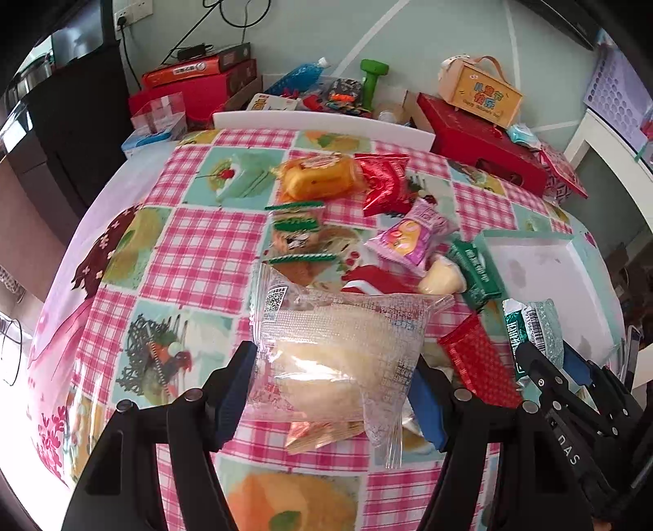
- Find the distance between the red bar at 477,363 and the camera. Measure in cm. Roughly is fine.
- ~20 centimetres
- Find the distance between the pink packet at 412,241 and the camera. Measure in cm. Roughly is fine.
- ~24 centimetres
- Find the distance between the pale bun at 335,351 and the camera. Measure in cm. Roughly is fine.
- ~9 centimetres
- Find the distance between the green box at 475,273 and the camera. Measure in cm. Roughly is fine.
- ~22 centimetres
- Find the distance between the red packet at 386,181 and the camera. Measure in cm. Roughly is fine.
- ~27 centimetres
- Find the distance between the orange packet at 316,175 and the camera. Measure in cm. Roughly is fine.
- ~26 centimetres
